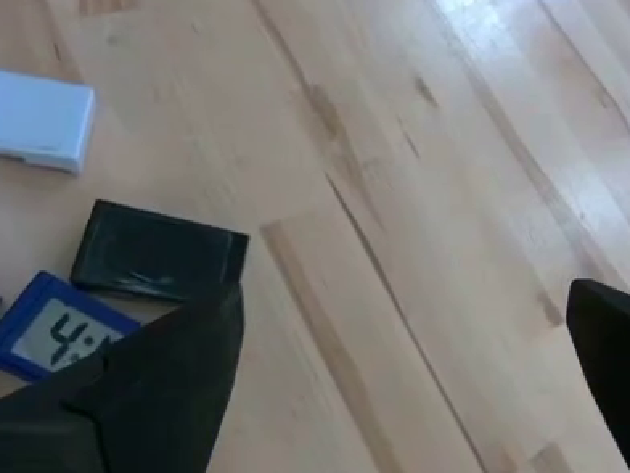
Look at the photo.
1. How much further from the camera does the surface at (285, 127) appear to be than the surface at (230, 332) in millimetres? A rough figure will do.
168
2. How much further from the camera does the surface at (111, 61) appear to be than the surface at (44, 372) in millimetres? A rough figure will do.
61
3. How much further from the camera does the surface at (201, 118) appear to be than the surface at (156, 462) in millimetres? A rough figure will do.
182
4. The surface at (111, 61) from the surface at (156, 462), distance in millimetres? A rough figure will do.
225
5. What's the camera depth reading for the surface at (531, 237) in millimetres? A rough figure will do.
288
